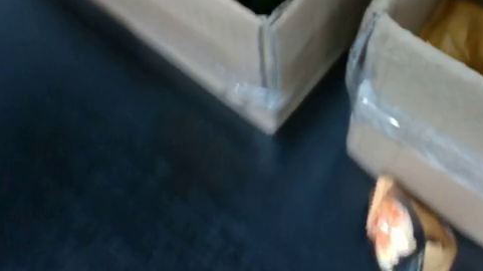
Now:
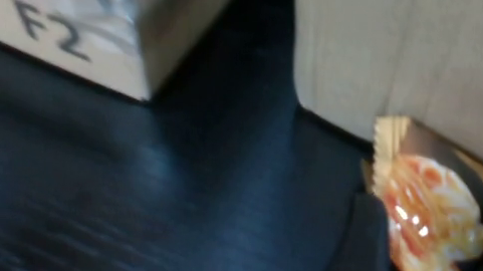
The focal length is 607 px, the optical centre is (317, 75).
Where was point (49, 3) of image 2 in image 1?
[234, 97]
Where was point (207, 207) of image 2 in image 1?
[295, 208]
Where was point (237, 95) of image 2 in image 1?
[317, 149]
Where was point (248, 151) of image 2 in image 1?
[318, 181]
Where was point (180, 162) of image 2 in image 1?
[285, 182]
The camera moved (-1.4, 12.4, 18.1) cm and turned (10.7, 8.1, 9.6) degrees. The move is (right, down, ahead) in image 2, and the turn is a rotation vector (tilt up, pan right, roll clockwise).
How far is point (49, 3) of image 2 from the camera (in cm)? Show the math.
Match in image 1: (234, 97)
Lens distortion: small
Without the rotation = (234, 97) rotated by (-10.7, -8.1, -9.6) degrees = (156, 237)
Parallax in y = 237 - 3 = 234 px
Pixels from centre = 237 - 75 = 162 px
Depth = (focal length * move down - pixels from centre * move ahead) / parallax = (607 * 12.4 - 162 * 18.1) / 234 = (7526.8 - 2932.2) / 234 = 4594.6 / 234 = 19.6 cm
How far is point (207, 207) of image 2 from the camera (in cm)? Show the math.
Match in image 1: (295, 208)
Lens distortion: small
Without the rotation = (295, 208) rotated by (-10.7, -8.1, -9.6) degrees = (239, 345)
Parallax in y = 345 - 207 = 138 px
Pixels from centre = 345 - 75 = 270 px
Depth = (focal length * move down - pixels from centre * move ahead) / parallax = (607 * 12.4 - 270 * 18.1) / 138 = (7526.8 - 4887) / 138 = 2639.8 / 138 = 19.1 cm
